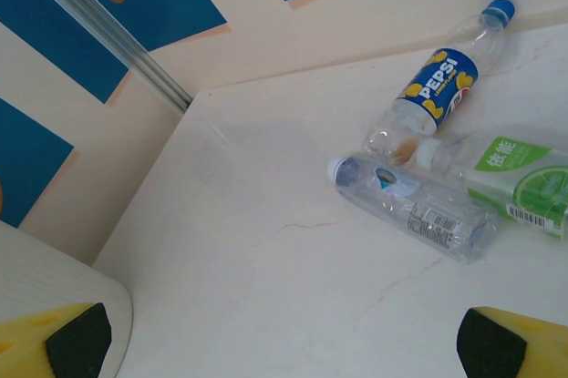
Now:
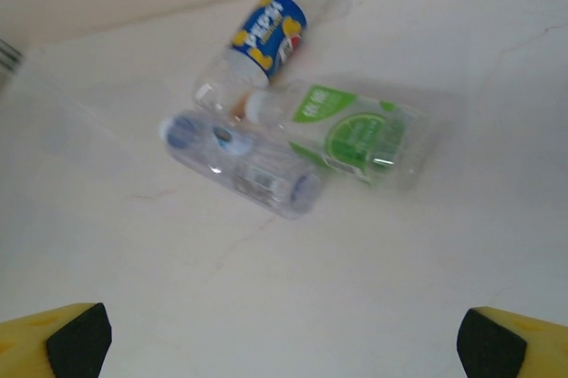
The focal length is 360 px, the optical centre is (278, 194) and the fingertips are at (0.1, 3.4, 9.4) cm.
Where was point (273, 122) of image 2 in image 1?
[446, 169]
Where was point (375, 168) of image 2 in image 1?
out of view
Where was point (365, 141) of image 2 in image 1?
[563, 194]
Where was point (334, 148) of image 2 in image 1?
[523, 198]
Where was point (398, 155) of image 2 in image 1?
out of view
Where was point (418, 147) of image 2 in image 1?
out of view
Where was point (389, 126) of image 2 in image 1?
out of view
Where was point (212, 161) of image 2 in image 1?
[385, 200]
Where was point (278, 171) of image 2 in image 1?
[459, 216]
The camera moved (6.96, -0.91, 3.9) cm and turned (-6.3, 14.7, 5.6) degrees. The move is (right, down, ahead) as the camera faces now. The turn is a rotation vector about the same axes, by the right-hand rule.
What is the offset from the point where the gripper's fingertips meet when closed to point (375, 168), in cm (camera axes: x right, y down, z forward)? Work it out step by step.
Match in image 1: out of view, so can't triangulate
Estimated depth ≈ 26.2 cm
Right of the camera = (x - centre x) · depth / focal length = (375 - 278) · 26.2 / 360 = 7.1 cm
Down from the camera = (y - centre y) · depth / focal length = (168 - 194) · 26.2 / 360 = -1.9 cm
From the fingertips = (right, down, depth) - fingertips = (7.1, -1.9, 26.2) - (0.1, 3.4, 9.4) = (7.0, -5.3, 16.8) cm
Between the fingers? no
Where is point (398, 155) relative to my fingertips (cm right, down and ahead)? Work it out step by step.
Match in image 1: out of view, so can't triangulate
Estimated depth ≈ 25.4 cm
Right of the camera = (x - centre x) · depth / focal length = (398 - 278) · 25.4 / 360 = 8.5 cm
Down from the camera = (y - centre y) · depth / focal length = (155 - 194) · 25.4 / 360 = -2.8 cm
From the fingertips = (right, down, depth) - fingertips = (8.5, -2.8, 25.4) - (0.1, 3.4, 9.4) = (8.4, -6.2, 16.0) cm
Between the fingers? no
